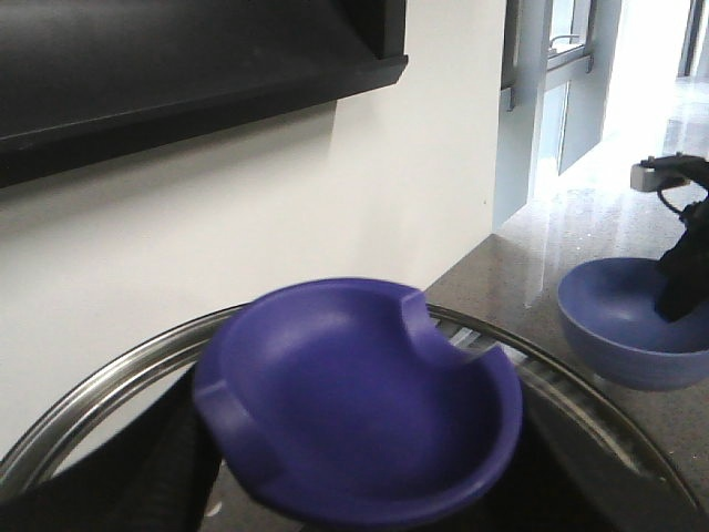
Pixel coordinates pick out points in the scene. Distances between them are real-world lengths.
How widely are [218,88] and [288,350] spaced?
0.247 m

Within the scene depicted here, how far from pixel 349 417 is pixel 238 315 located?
1.22 inches

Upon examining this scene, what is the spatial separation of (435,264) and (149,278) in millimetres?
449

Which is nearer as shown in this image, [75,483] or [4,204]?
[75,483]

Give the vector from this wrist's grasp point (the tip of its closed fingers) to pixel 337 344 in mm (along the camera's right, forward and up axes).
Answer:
(-3, 2, 11)

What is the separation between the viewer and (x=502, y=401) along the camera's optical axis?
10.0 centimetres

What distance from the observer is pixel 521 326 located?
0.651 m

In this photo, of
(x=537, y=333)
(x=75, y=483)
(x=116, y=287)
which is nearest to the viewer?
(x=75, y=483)

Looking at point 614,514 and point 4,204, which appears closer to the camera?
point 614,514

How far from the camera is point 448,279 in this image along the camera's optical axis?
760 millimetres

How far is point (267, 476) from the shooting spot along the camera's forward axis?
0.086 m

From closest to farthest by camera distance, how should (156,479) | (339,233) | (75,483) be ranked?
1. (75,483)
2. (156,479)
3. (339,233)

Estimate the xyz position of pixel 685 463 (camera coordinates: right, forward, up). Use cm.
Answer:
(26.9, 44.9, -17.9)

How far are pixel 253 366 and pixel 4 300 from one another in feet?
0.872

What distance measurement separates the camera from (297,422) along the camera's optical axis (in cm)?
10.4

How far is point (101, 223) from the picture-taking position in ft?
1.134

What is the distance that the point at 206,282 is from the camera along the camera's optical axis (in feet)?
1.394

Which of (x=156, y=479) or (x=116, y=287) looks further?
(x=116, y=287)

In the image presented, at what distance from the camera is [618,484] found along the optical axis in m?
0.077

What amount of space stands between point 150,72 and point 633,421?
0.276m

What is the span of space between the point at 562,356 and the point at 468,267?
221mm

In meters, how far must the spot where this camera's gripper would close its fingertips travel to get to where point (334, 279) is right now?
0.027

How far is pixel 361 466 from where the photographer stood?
0.321ft

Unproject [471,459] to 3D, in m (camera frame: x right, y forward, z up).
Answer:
(0.020, 0.095, -0.037)

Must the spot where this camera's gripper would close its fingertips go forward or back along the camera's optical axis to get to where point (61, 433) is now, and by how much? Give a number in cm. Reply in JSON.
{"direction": "forward", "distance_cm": 4.3}

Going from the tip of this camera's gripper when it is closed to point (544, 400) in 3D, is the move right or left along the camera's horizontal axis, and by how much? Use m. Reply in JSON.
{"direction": "right", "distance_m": 0.035}

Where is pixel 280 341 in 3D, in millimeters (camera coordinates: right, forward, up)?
(-16, 116, -21)
